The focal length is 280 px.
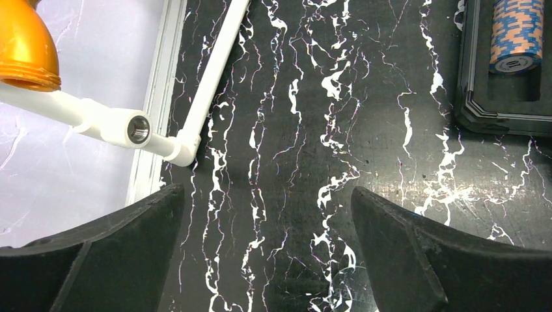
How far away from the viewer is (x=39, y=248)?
68 millimetres

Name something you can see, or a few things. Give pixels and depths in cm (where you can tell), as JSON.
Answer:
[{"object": "clear dealer disc", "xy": [348, 296]}, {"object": "case", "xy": [501, 120], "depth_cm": 26.6}, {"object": "orange fitting", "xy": [23, 45], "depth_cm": 10.2}]

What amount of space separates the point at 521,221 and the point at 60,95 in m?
0.442

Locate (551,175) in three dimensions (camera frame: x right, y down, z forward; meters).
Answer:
(0.283, 0.017, 0.281)

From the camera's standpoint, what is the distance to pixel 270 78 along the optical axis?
0.411 metres

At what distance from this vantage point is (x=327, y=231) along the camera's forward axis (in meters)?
0.334

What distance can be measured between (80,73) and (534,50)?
1.791 ft

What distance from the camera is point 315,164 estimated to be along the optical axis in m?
0.359

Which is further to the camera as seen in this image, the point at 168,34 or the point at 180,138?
the point at 168,34

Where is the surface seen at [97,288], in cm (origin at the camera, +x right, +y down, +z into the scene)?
(-4.8, 3.6, 7.7)

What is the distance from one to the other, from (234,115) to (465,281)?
37.6 cm

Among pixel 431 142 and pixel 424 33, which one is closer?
pixel 431 142

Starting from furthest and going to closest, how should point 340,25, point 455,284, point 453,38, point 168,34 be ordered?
point 168,34 → point 340,25 → point 453,38 → point 455,284

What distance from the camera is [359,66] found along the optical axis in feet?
1.225

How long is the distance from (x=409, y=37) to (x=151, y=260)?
1.286 ft

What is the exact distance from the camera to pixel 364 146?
346mm

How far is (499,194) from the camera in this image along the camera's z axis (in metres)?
0.290

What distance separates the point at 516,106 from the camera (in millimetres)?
260
